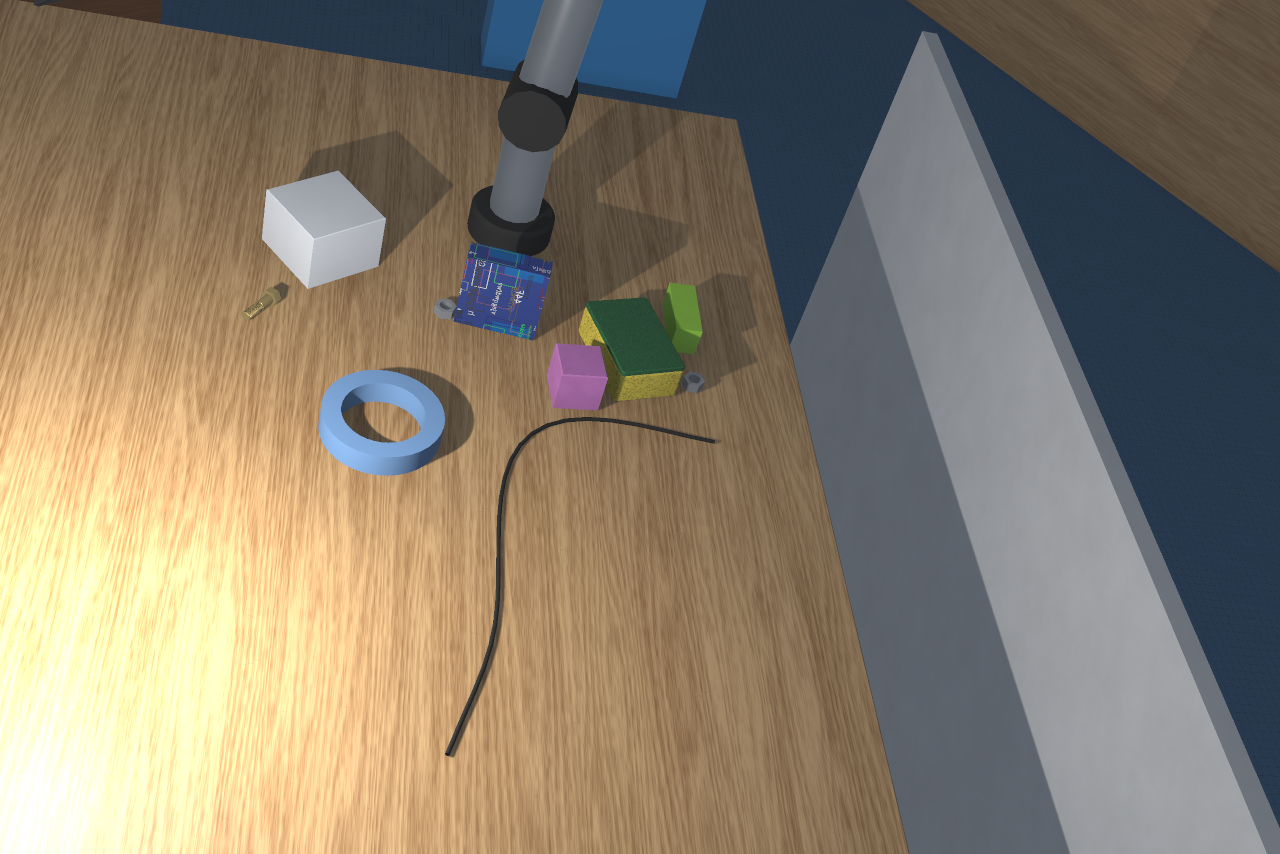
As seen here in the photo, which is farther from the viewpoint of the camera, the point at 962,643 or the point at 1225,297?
the point at 1225,297

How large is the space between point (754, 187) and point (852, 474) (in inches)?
49.64

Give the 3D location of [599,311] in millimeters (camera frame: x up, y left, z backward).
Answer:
(116, 41, -1513)

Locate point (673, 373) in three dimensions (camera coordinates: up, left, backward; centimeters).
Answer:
(5.3, -3.3, -148.5)

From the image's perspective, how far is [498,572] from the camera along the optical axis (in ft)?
4.23

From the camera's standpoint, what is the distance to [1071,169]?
11.263 ft

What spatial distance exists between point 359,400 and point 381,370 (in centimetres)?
3.5

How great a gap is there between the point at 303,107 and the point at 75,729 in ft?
2.77

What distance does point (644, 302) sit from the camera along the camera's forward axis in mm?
1541

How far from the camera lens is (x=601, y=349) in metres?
1.50

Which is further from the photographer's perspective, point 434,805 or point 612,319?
point 612,319

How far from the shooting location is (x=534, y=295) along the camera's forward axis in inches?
58.23

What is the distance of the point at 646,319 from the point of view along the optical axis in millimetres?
1522

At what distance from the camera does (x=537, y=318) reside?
1498mm

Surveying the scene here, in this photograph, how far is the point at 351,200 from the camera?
4.936 ft

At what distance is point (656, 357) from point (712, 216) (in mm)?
327

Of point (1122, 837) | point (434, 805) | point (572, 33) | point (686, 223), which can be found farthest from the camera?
point (686, 223)

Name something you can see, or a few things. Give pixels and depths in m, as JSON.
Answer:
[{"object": "nut", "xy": [693, 382], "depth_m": 1.534}]
